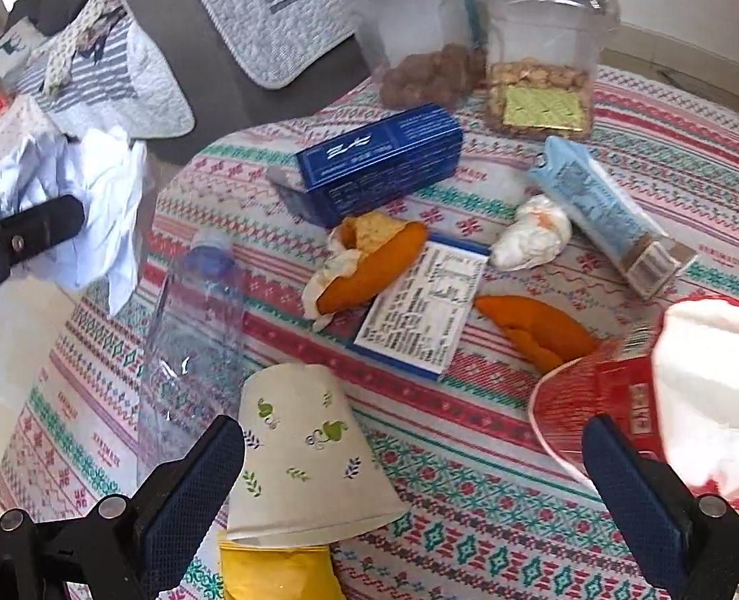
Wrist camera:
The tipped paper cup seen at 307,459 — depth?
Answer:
16.6 centimeters
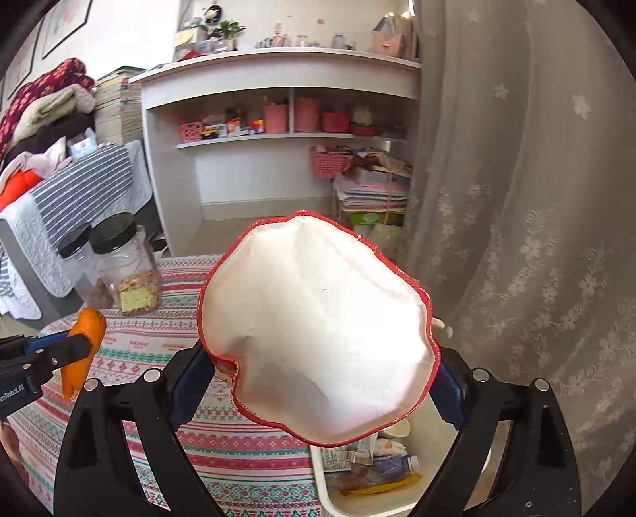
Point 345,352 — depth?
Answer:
7.7 centimeters
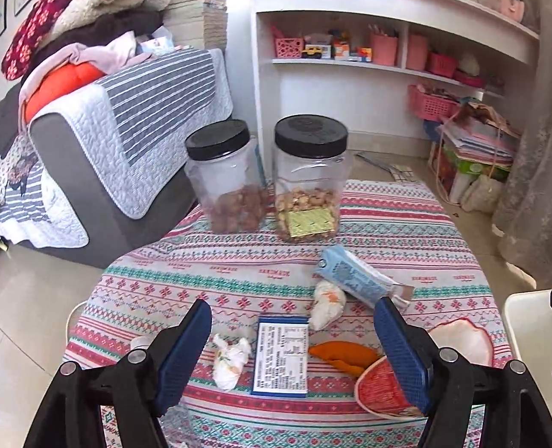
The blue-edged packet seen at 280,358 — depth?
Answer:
24.5 centimeters
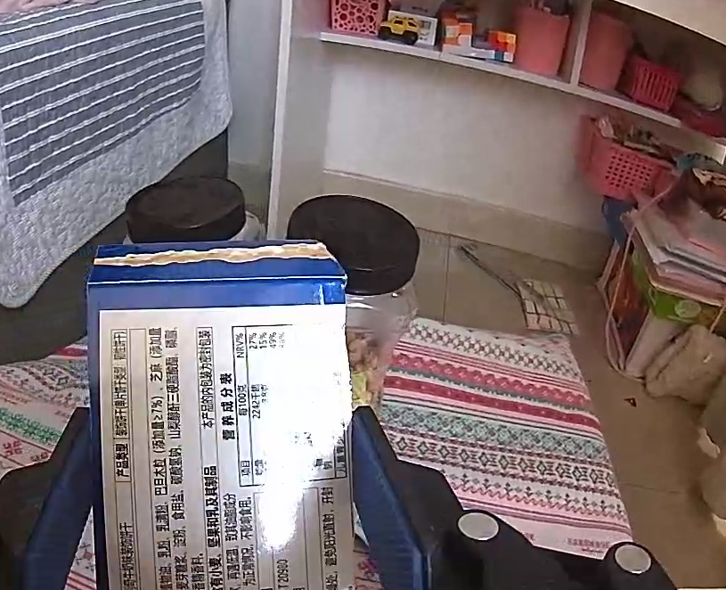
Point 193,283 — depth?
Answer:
11.1 centimeters
